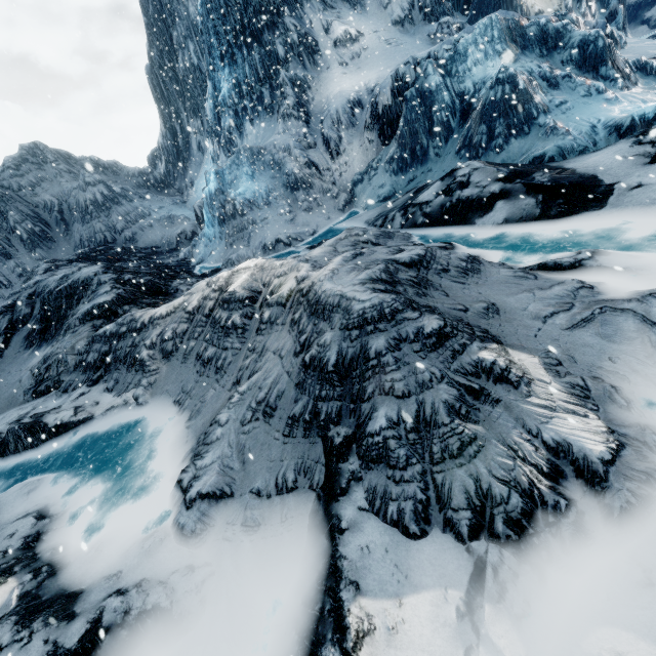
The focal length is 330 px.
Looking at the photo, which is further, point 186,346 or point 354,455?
point 186,346

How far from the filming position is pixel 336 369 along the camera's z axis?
455 cm

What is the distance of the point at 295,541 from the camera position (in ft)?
12.5

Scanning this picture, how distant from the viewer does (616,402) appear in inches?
146

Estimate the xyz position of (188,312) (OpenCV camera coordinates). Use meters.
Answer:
(-3.81, -0.43, 8.92)

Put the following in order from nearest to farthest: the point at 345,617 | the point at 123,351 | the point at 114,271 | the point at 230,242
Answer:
the point at 345,617 < the point at 123,351 < the point at 114,271 < the point at 230,242

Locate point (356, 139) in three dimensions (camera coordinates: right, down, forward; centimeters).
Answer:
(152, -1016, 1772)

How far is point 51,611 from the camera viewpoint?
3824mm

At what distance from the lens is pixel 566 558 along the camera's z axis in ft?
9.59

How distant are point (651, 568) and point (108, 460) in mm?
8361

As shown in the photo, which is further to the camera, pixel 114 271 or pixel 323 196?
pixel 323 196

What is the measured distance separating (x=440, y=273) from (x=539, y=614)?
195 inches

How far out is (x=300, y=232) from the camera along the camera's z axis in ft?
50.7

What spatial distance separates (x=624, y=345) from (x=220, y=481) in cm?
572

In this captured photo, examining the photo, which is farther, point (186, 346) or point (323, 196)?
point (323, 196)

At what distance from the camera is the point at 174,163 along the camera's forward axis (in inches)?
1441

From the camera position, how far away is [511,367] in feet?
13.1

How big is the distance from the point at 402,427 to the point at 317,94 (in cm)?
2485

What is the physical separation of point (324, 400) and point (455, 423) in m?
1.71

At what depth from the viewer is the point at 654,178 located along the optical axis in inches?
289

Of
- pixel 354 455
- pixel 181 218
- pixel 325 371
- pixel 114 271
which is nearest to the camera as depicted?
pixel 354 455

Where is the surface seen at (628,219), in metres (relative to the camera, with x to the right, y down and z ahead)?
(6.37, -2.29, 6.95)

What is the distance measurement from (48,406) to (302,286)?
8804 millimetres
